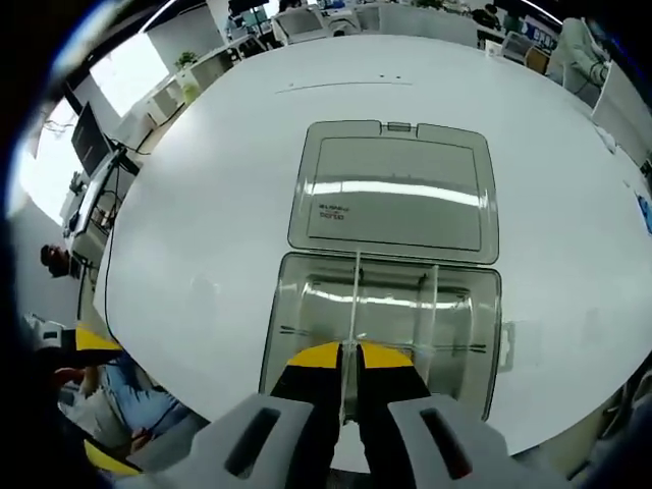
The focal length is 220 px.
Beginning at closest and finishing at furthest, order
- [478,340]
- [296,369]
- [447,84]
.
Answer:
[296,369]
[478,340]
[447,84]

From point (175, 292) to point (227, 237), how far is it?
108 millimetres

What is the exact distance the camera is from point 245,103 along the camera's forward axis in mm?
382

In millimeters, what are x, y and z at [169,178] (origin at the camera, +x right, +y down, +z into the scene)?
(-357, -143, 319)

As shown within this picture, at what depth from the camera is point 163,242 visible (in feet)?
0.820

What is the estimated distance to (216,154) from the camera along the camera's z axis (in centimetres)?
30.8

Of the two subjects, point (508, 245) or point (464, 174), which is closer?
point (464, 174)

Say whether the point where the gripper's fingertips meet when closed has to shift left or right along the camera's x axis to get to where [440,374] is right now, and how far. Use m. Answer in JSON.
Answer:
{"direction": "right", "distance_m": 0.071}

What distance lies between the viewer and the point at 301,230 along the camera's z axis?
0.543 ft

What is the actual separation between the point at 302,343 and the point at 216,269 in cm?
13.1

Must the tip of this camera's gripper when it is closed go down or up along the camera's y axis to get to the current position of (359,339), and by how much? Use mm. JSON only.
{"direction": "down", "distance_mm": 21}

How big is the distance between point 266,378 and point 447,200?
0.622ft

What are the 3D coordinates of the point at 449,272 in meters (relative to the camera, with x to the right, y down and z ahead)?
(0.074, 0.017, 0.135)

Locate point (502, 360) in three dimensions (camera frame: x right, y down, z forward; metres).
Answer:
(0.114, 0.080, 0.105)

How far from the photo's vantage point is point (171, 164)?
0.343 m

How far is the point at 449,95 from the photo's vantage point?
0.955 ft

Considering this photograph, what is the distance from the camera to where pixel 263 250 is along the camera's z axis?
21.4 centimetres

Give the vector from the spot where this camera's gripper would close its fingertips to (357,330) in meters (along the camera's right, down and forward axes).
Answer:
(0.001, 0.014, 0.043)

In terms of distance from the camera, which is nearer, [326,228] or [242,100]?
[326,228]

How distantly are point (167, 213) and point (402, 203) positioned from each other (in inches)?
14.44

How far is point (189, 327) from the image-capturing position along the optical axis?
19.1 centimetres

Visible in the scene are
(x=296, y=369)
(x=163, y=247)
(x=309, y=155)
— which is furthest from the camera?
(x=163, y=247)

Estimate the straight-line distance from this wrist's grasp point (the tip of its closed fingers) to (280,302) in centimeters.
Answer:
6.3

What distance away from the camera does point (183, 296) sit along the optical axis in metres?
0.208

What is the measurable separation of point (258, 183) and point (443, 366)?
11.30 inches

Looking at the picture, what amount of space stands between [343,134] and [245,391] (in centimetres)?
25.8

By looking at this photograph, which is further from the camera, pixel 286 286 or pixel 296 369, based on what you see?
pixel 286 286
